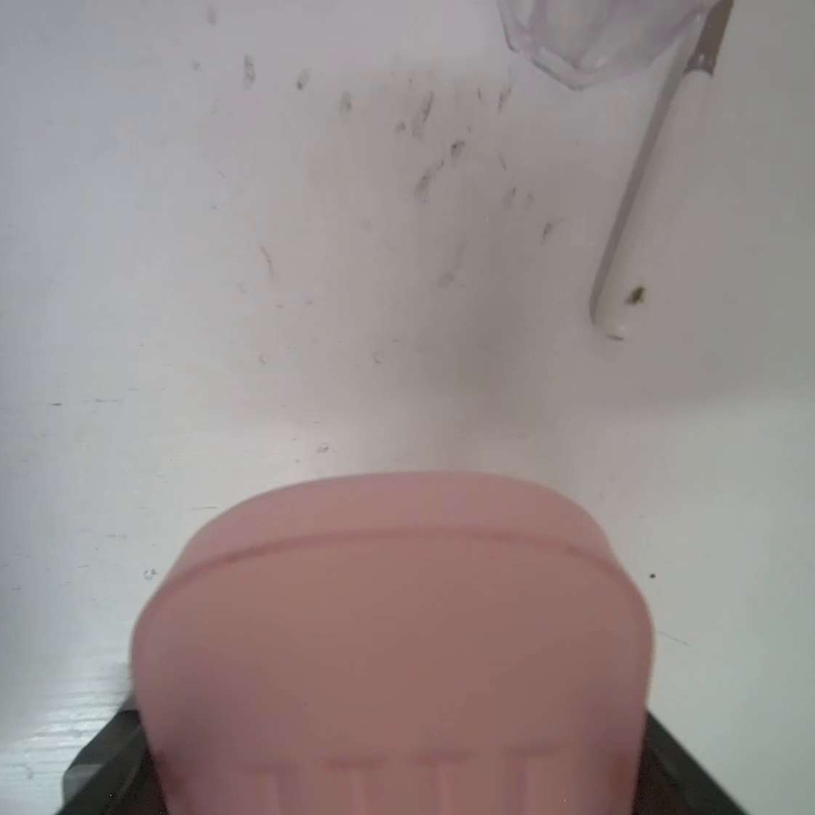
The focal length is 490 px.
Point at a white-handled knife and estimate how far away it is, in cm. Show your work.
Position in the image: (666, 166)
Edges: (639, 158), (692, 175)
Size in the image = sqrt((692 - 639)^2 + (175 - 158)^2) = 56 px
Real size: about 1.8 cm
Distance from the camera = focal length * real size / size in the image = 490 * 1.8 / 56 = 15.8 cm
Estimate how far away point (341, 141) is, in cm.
16.6
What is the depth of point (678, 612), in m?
0.184
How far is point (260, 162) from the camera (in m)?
0.166
